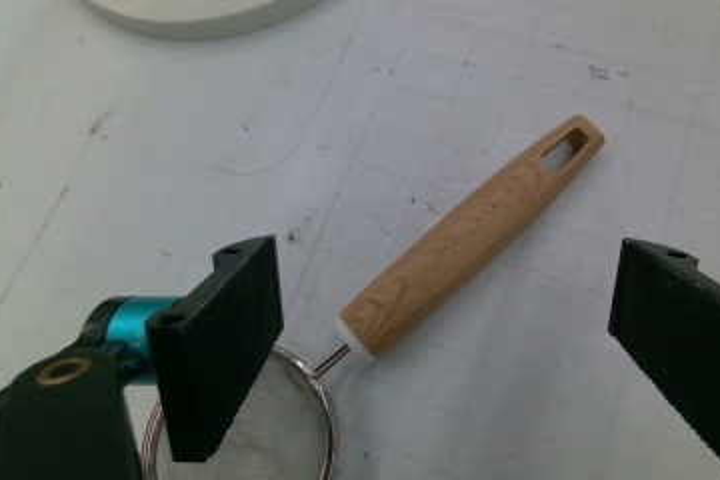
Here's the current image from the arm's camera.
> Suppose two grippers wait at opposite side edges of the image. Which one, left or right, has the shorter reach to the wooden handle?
right
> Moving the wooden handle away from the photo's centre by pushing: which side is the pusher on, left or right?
left
